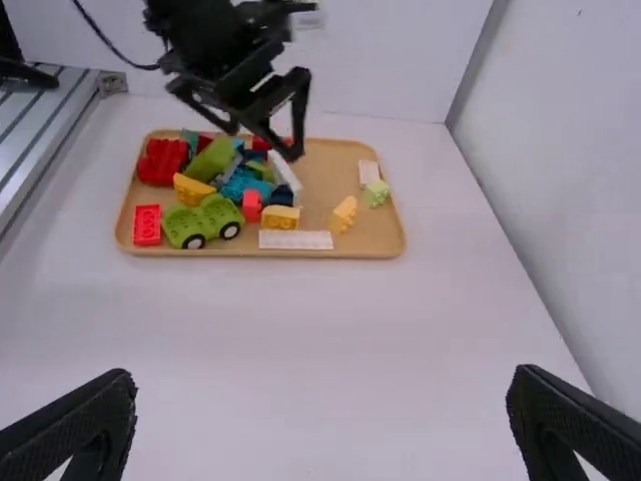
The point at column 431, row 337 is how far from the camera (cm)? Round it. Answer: 46 cm
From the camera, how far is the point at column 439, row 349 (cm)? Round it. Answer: 45 cm
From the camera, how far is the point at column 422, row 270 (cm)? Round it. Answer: 53 cm
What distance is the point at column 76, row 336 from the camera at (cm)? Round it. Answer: 39 cm
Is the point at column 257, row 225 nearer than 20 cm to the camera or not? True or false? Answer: false
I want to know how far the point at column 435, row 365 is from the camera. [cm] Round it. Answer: 43 cm
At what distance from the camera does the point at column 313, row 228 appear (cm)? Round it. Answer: 54 cm
